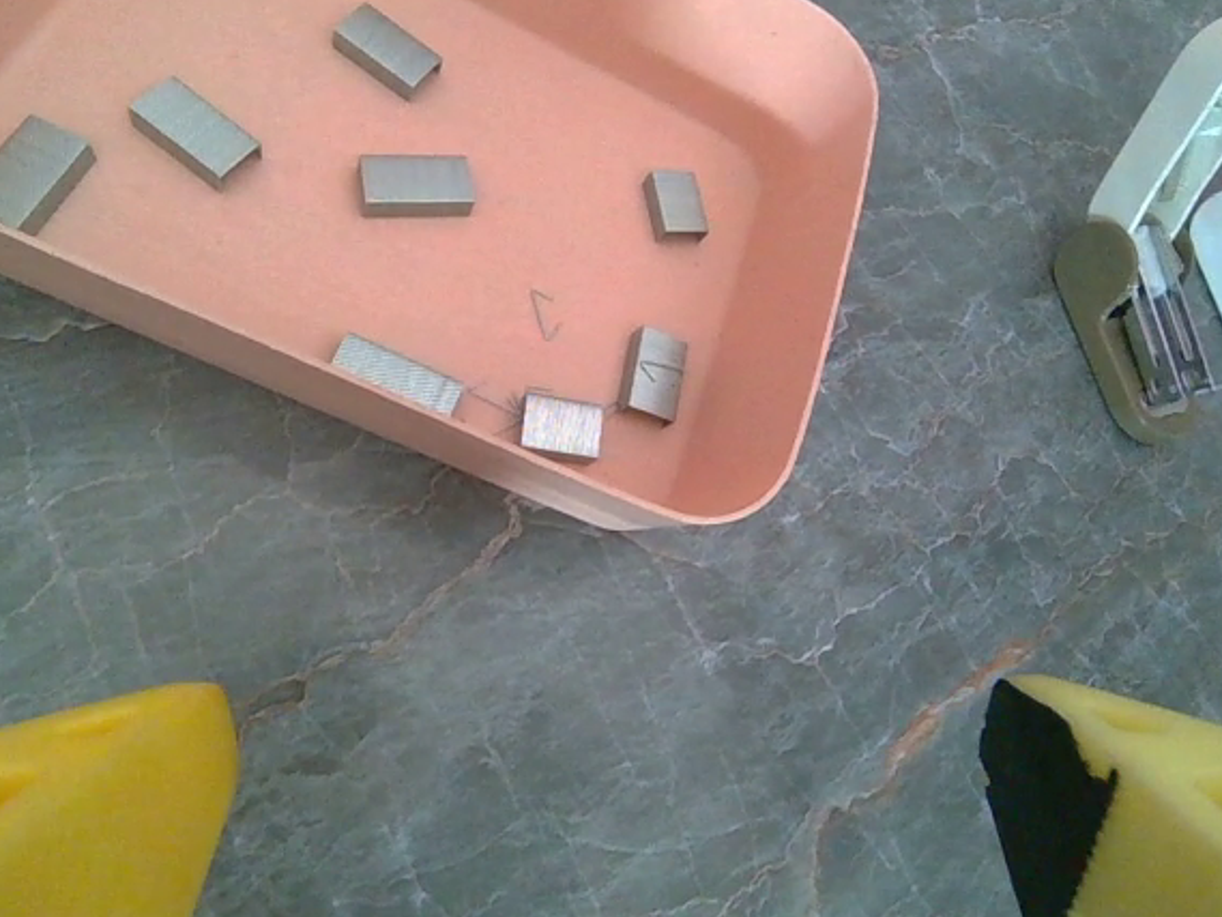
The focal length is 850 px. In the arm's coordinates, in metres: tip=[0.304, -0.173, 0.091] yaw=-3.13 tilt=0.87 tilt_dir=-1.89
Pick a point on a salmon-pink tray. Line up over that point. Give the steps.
Salmon-pink tray: pixel (613, 50)
Spot straight below the gripper: (462, 727)
Offset right in the image ~ 0.028 m
Offset up in the image ~ 0.164 m
Image right, in the arm's axes = (cos(yaw), sin(yaw)) = (cos(-3.13), sin(-3.13)) = (-1.000, -0.012)
Image up, in the arm's axes = (-sin(yaw), cos(yaw)) = (0.012, -1.000)
Move = offset right * image right + offset up * image up = 0.028 * (-1.000, -0.012) + 0.164 * (0.012, -1.000) = (-0.026, -0.164) m
Target = tip + move = (0.304, -0.173) + (-0.026, -0.164) = (0.278, -0.337) m
Length of the move = sqrt((-0.026)**2 + (-0.164)**2) = 0.166 m
Already lined up (within 0.02 m)? 0.166 >= 0.02, so no
